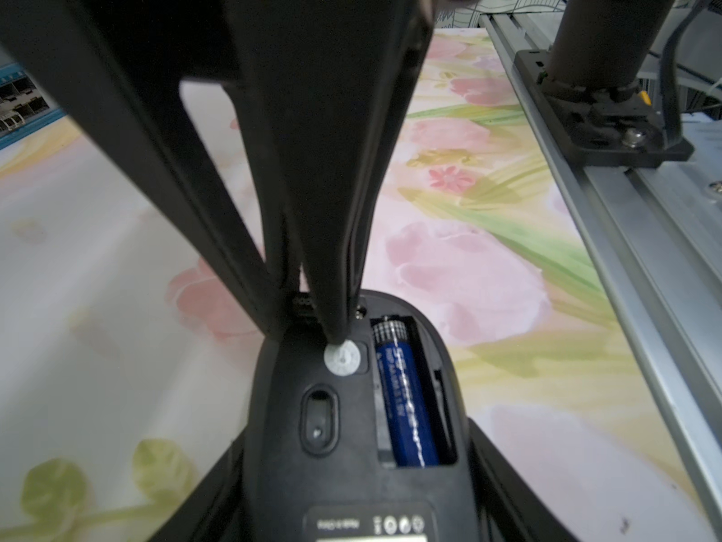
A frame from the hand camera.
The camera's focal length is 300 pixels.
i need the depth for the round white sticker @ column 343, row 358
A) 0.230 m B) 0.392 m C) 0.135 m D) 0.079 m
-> D) 0.079 m
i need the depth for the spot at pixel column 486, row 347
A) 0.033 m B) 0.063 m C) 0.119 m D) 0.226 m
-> C) 0.119 m
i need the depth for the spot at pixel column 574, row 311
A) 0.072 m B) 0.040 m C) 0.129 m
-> C) 0.129 m
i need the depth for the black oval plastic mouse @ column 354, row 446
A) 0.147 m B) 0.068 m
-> B) 0.068 m
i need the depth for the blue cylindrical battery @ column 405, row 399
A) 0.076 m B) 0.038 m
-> A) 0.076 m
